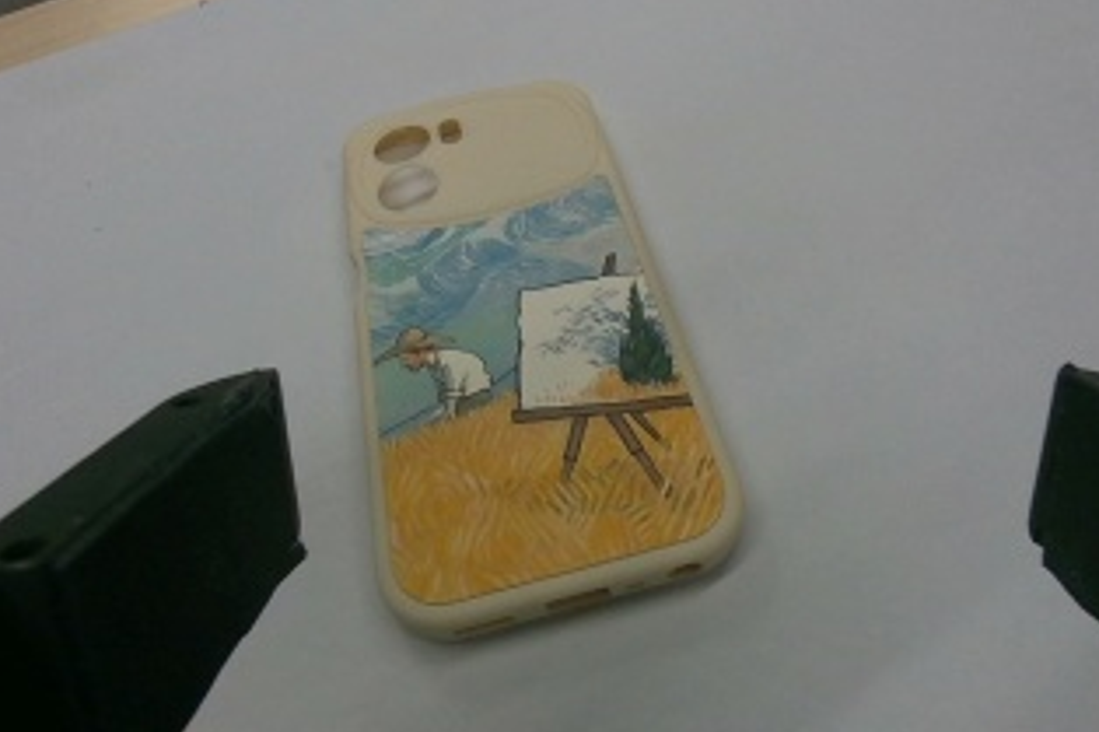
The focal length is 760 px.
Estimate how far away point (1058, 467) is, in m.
0.085
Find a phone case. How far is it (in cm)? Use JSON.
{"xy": [558, 502], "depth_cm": 16.9}
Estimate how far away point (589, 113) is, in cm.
24.7
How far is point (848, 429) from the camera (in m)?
0.188
